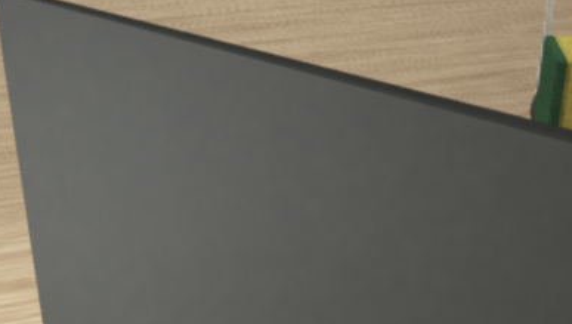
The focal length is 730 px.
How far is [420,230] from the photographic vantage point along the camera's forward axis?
246 mm

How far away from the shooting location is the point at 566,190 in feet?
0.681

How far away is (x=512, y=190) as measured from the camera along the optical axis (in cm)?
21.9

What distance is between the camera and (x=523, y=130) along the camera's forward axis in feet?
0.688

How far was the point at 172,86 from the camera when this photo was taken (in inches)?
12.20

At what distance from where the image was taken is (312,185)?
0.273 meters

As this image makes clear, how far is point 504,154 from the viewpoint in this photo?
21.6 centimetres

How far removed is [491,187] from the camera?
22.3 cm

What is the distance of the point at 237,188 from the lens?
30.3 centimetres
